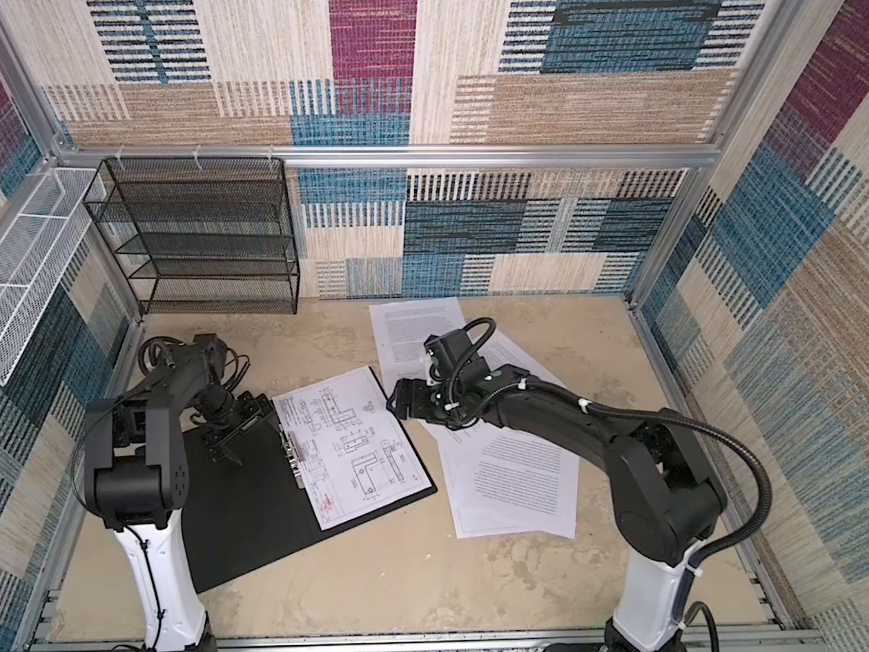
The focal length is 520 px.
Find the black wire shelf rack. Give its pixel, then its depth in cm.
(190, 236), 113.1 cm
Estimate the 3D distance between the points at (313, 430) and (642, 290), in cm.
83.9
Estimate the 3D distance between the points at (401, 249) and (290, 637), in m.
0.786
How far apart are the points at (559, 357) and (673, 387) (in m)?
0.254
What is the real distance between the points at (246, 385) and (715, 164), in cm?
99.8
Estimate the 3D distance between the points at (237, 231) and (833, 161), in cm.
100.8
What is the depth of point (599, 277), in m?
1.238
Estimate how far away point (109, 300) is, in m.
1.174
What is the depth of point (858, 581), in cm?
72.1
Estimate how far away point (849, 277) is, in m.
0.717
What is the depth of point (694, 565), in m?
0.540
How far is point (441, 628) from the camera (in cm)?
80.1
